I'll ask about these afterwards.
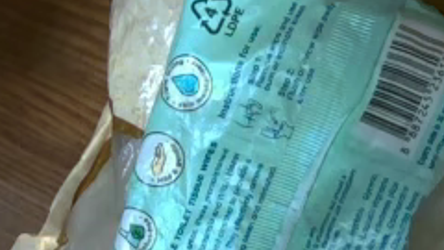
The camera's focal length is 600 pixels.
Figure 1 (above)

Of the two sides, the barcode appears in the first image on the right.
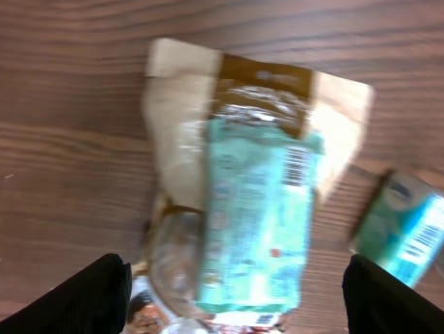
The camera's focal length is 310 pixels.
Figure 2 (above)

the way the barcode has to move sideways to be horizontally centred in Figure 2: left.
